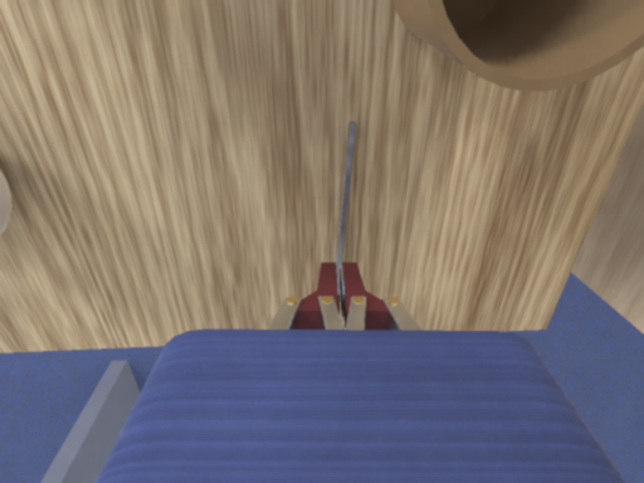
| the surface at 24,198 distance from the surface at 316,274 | 159mm |
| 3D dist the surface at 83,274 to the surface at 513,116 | 250mm |
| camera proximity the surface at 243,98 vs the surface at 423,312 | The surface at 243,98 |
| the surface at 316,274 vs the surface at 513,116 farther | The surface at 316,274 |
